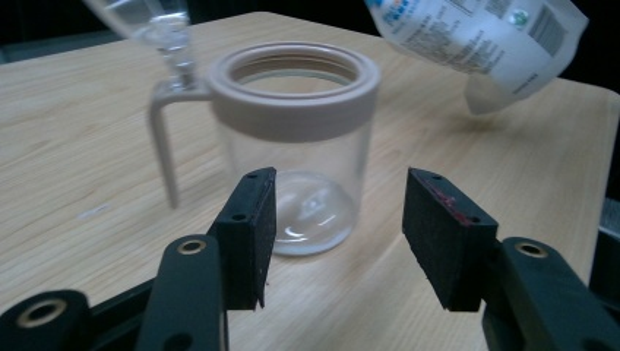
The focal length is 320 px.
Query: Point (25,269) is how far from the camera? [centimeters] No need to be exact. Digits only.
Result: 17
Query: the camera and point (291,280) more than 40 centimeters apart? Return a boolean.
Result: false
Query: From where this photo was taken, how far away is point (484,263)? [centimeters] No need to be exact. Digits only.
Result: 7
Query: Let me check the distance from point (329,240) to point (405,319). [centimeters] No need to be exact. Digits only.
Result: 5
